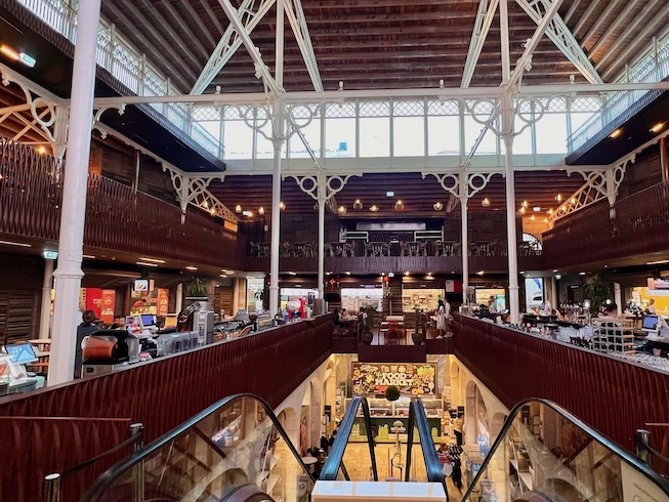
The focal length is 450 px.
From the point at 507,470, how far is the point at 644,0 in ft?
37.7

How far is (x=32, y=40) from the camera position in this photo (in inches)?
332

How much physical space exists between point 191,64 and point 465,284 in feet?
37.6

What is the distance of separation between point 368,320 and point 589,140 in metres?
9.08

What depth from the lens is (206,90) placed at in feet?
52.9

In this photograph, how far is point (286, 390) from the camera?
9786 millimetres

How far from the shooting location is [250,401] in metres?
5.58

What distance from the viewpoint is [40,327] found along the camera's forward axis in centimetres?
1139

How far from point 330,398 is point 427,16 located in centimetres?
1407

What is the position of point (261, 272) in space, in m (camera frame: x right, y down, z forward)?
(-3.13, 0.94, 20.32)

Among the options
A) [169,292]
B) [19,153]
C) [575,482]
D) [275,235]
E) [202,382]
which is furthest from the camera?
[169,292]

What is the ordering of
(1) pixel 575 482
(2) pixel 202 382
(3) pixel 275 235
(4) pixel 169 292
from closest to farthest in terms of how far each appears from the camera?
(1) pixel 575 482
(2) pixel 202 382
(3) pixel 275 235
(4) pixel 169 292

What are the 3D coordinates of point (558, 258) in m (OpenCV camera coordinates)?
(8.48, 0.29, 16.11)

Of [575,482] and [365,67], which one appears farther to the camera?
[365,67]

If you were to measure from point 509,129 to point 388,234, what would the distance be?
14583 millimetres

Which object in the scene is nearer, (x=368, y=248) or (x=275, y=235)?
(x=275, y=235)

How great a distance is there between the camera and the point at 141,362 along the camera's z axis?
4.72 metres

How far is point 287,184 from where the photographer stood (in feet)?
64.4

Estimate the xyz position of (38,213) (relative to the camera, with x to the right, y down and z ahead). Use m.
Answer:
(-5.16, -0.66, 8.39)

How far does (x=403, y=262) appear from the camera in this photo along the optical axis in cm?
1984

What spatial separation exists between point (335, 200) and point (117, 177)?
31.3ft

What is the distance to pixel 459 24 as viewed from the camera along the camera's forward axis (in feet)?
43.0

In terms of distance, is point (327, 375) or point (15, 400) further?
point (327, 375)
